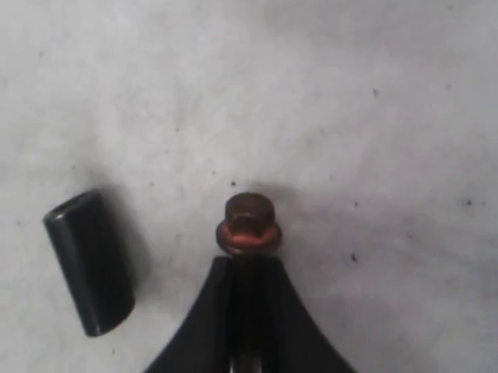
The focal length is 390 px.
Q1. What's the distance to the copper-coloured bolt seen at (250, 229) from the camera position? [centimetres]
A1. 10.1cm

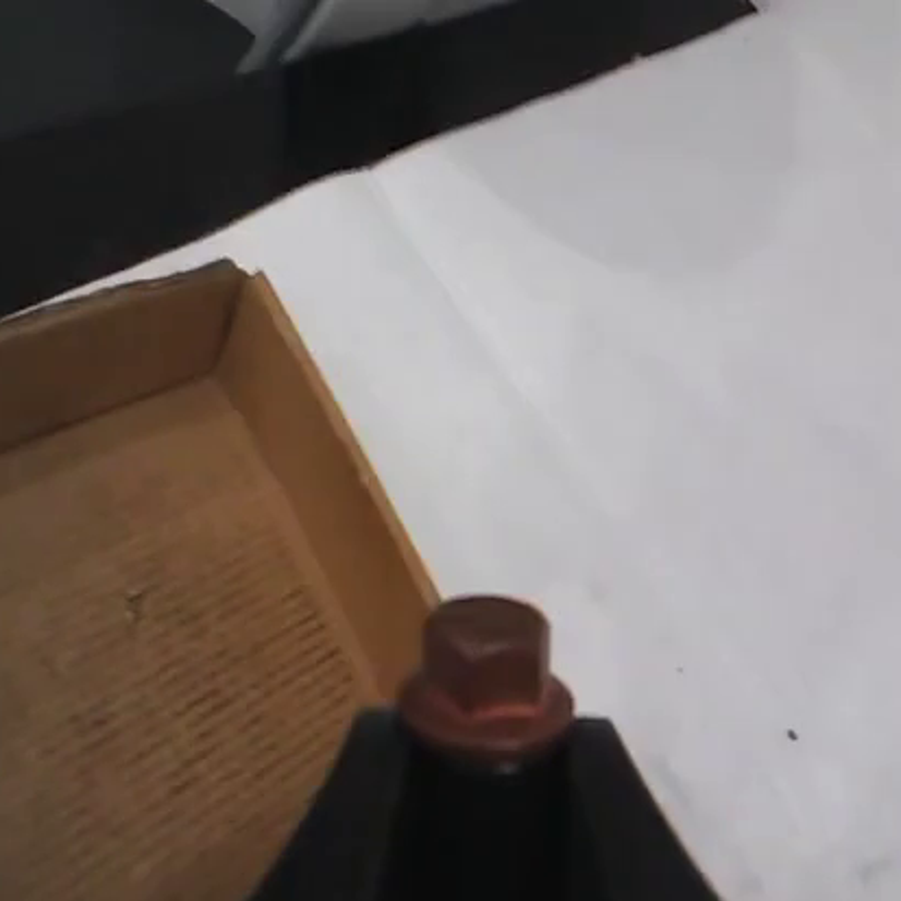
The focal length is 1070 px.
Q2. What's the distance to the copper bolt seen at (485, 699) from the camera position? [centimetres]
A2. 10.2cm

